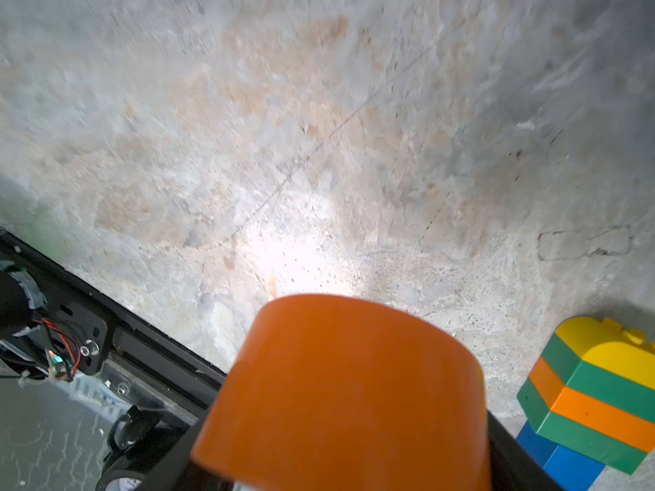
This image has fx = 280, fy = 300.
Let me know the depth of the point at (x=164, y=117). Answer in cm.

It's about 22.4 cm away.

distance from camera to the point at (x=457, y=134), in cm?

It's 17.9 cm away.

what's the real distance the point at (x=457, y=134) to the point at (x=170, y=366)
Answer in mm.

Roughly 313 mm in a straight line.

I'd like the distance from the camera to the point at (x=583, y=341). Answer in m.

I'd say 0.167 m.

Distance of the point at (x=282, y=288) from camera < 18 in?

Yes.

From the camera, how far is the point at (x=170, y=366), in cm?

It's roughly 27.7 cm from the lens.

